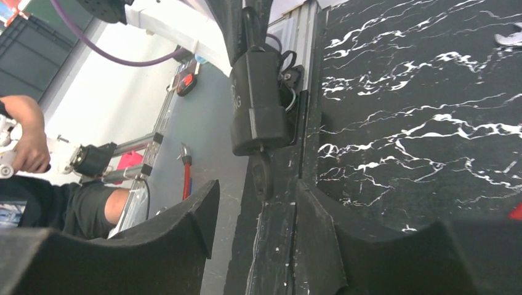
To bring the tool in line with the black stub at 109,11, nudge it left.
